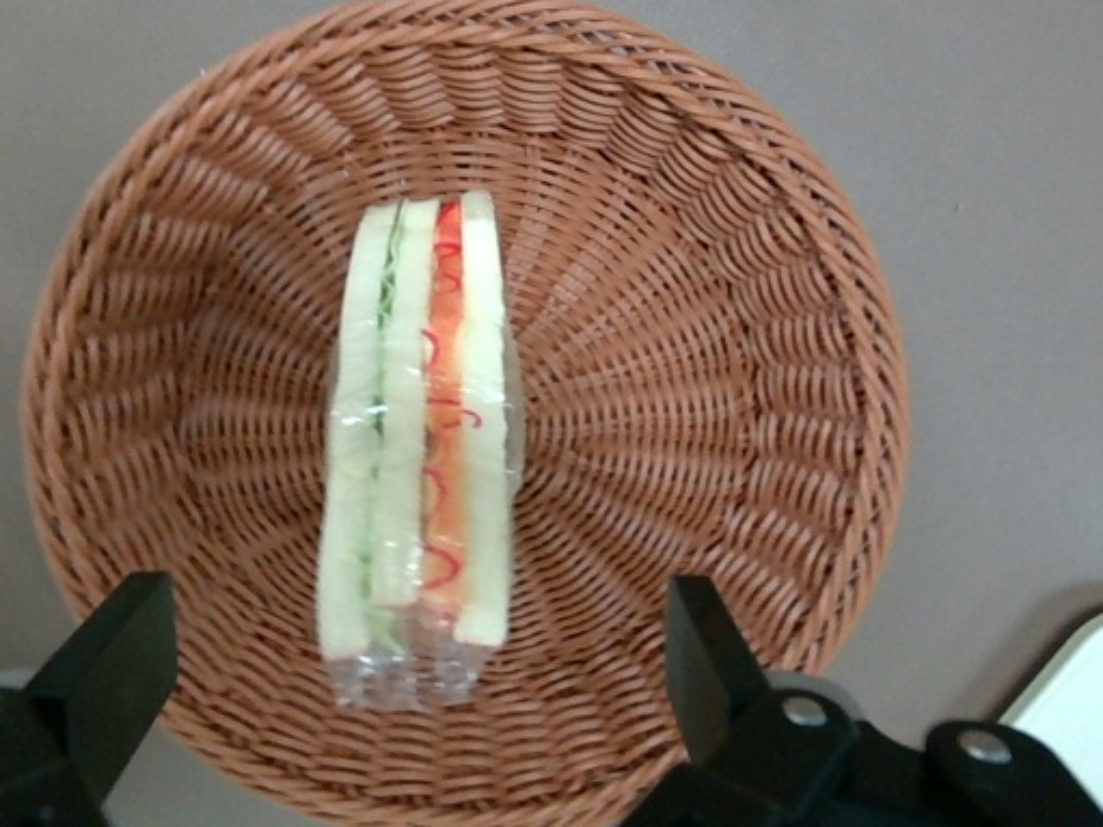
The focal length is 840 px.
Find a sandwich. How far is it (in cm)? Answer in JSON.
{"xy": [419, 450], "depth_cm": 23.1}
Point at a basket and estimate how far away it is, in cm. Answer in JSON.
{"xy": [700, 288], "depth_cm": 31.2}
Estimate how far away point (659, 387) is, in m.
0.315
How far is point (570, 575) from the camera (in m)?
0.329
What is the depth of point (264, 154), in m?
0.285
